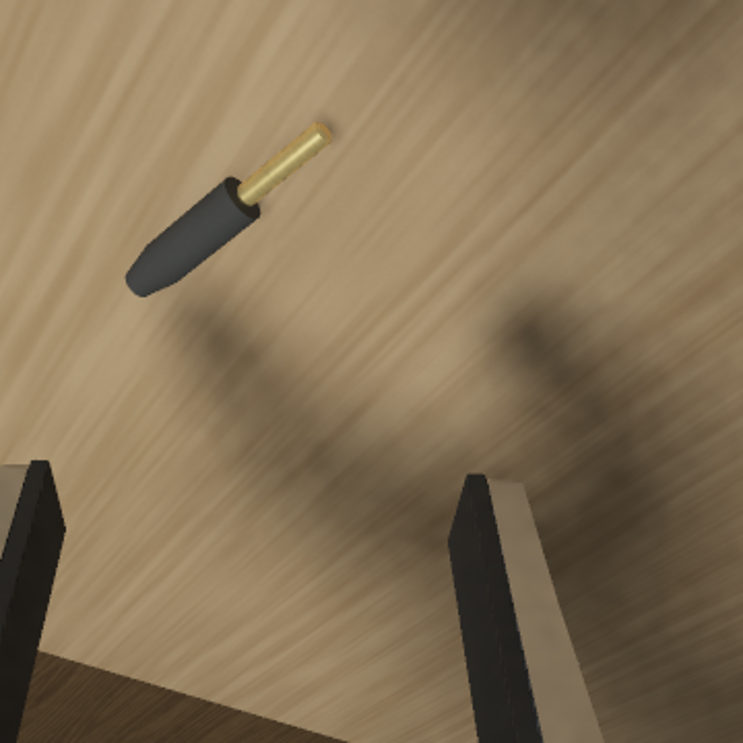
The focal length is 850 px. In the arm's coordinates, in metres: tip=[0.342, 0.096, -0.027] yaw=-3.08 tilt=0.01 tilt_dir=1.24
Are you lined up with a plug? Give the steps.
Plug: pixel (217, 217)
Spot straight below the gripper: (269, 218)
Error right in the picture ~ -0.009 m
Error up in the picture ~ 0.006 m
Picture right, in the arm's axes = (cos(yaw), sin(yaw)) = (cos(-3.08), sin(-3.08)) = (-0.998, -0.062)
Picture up, in the arm's axes = (-sin(yaw), cos(yaw)) = (0.062, -0.998)
Move = error right * picture right + error up * picture up = -0.009 * (-0.998, -0.062) + 0.006 * (0.062, -0.998) = (0.009, -0.005) m
Target = tip + move = (0.342, 0.096) + (0.009, -0.005) = (0.351, 0.091) m
Distance to move = sqrt(0.009**2 + (-0.005)**2) = 0.010 m
Lined up (within 0.02 m)? 0.010 < 0.02, so yes
